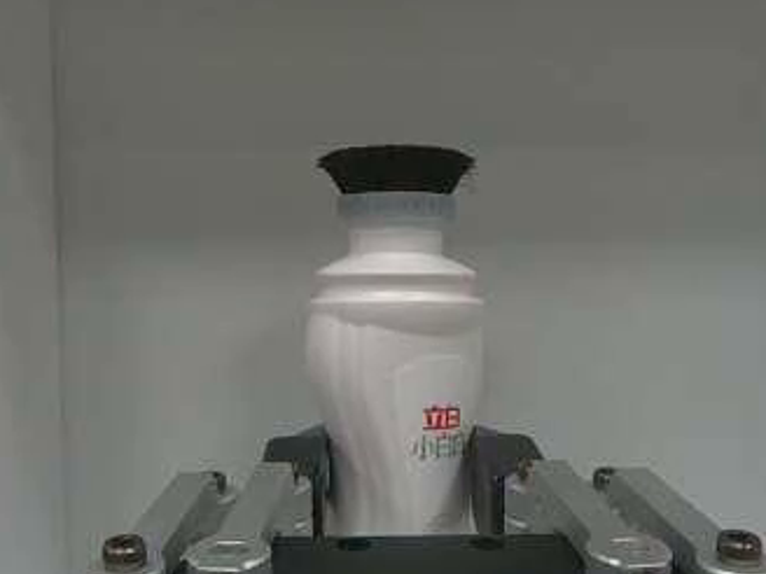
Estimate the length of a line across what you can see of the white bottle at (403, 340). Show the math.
Physical size: about 3.8 cm
Edges: (307, 340), (482, 340)
Apparent size = 482 - 307 = 175 px
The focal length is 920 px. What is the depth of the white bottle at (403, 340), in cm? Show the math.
Distance from the camera = focal length * physical size / apparent size = 920 * 3.8 / 175 = 20.0 cm
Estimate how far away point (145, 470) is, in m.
0.271
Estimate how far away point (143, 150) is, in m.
0.266
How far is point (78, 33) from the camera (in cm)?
26.3
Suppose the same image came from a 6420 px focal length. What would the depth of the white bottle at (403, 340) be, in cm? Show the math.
Distance from the camera = focal length * physical size / apparent size = 6420 * 3.8 / 175 = 139.4 cm
